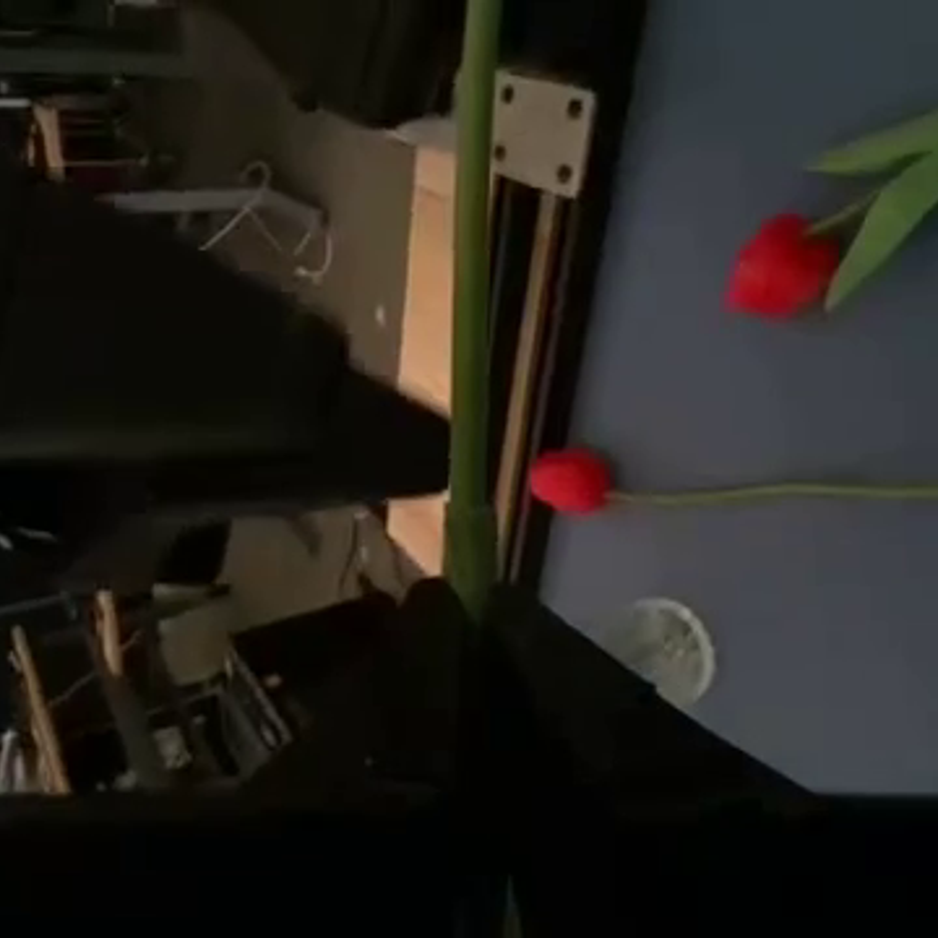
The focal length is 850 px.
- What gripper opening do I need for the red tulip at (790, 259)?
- 3.4 cm.
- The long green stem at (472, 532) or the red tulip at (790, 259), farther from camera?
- The red tulip.
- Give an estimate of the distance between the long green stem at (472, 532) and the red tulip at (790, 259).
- 26.9 cm.
